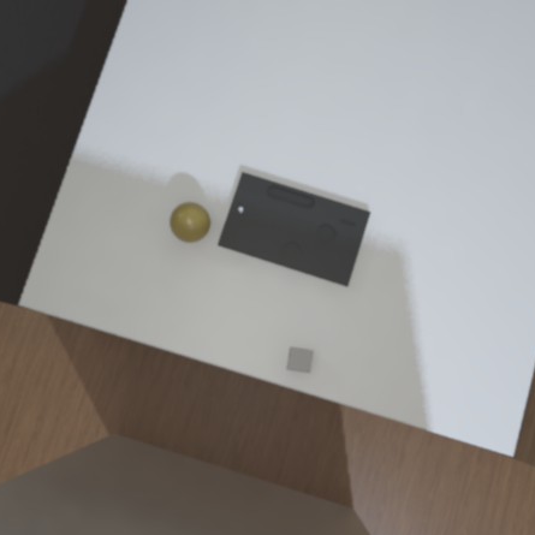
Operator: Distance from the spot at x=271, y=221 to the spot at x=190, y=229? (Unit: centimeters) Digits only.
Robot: 11.7
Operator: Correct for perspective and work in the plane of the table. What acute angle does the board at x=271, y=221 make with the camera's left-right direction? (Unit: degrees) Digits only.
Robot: 18
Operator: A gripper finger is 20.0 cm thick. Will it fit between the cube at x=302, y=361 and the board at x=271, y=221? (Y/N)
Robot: N
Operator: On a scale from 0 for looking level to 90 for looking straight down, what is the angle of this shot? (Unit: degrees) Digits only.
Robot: 80
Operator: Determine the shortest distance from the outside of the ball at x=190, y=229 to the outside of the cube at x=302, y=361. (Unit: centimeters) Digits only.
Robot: 19.1
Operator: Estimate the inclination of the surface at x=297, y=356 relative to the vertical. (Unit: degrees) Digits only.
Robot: 90
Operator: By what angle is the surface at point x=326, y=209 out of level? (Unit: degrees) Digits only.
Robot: 0
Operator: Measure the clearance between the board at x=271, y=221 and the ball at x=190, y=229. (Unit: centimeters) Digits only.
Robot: 1.8
